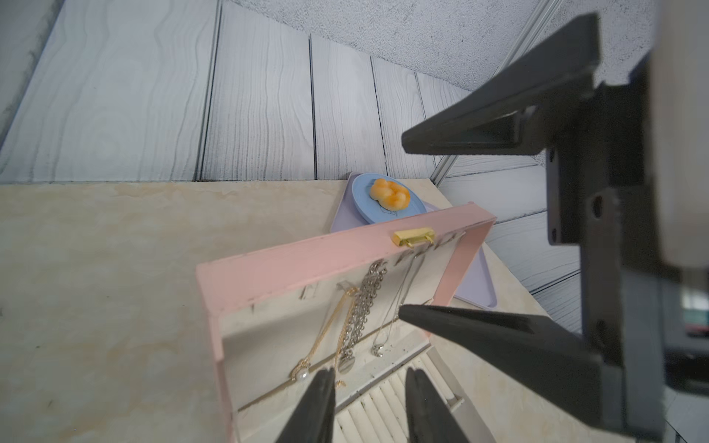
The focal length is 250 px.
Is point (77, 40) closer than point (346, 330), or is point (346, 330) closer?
point (346, 330)

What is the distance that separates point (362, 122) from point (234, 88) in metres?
0.250

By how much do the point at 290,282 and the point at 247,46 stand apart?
39.9 centimetres

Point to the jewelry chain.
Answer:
(329,329)

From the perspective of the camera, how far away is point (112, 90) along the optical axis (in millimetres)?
307

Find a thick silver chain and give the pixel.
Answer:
(365, 303)

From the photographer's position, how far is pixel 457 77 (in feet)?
2.020

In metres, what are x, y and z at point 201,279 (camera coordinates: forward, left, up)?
(0.098, 0.064, -0.017)

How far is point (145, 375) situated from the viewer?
24.4 centimetres

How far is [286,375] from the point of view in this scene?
176 millimetres

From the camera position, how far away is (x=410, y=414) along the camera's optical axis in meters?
0.087

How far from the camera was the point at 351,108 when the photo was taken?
499 mm

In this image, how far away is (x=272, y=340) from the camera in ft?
0.468

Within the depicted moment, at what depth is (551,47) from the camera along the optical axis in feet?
0.273

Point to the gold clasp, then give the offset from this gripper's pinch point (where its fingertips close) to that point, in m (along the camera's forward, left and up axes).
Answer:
(413, 237), offset (0.060, -0.032, 0.048)

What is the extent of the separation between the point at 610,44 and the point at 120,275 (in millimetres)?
917

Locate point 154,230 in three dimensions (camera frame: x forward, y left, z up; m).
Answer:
(0.338, 0.284, 0.004)

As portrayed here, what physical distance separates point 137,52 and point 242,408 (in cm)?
39.5

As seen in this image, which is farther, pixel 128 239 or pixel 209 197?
pixel 209 197

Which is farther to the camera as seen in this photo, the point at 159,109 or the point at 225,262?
the point at 159,109

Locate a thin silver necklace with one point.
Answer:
(377, 350)
